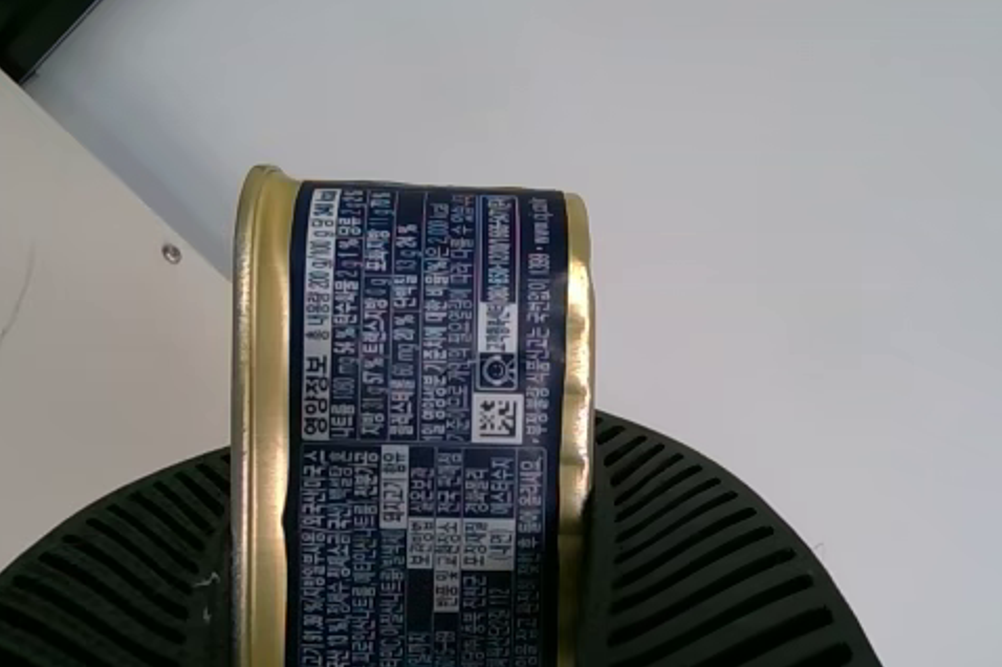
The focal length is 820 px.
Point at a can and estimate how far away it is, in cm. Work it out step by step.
Pixel: (426, 624)
Edges: (232, 488), (587, 493)
Apparent span = sqrt((587 - 232)^2 + (493 - 488)^2) = 355 px
Real span ≈ 4.6 cm
Depth = focal length * real span / apparent span = 820 * 4.6 / 355 = 10.6 cm
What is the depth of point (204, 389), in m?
0.53
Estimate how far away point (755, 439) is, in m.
0.69
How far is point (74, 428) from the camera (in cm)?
44.5
